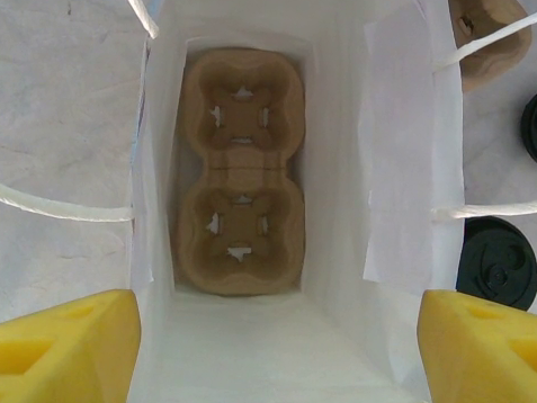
### Quick one: left or right to line the gripper up with the bag at (395, 100)?
right

### The brown cup carrier is fixed in place; which horizontal direction should the bag at (395, 100) be shifted to reach it?
left

### Which way in the image, up or down, should the robot move the bag at (395, 100) to put it at the brown cup carrier?
down

### Measured from the camera, is the brown cup carrier farther or closer than the bag at (395, 100)?
farther

